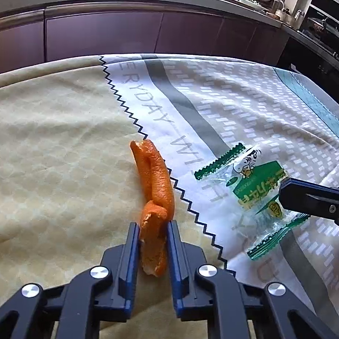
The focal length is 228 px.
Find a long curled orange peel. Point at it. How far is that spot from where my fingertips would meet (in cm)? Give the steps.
Where the fingertips would meet: at (151, 230), depth ≈ 13.1 cm
Long curled orange peel: at (155, 190), depth ≈ 13.1 cm
Forward = object depth - fingertip depth = 13.1 - 13.1 = 0.0 cm
Right of the fingertips ≈ 0.2 cm
Down from the fingertips ≈ -2.3 cm
Straight-line distance = sqrt(forward^2 + right^2 + down^2) = sqrt(0.0^2 + 0.2^2 + (-2.3)^2) = 2.3 cm
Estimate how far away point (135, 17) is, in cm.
48.0
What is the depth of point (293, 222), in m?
0.128
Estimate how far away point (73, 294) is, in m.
0.063
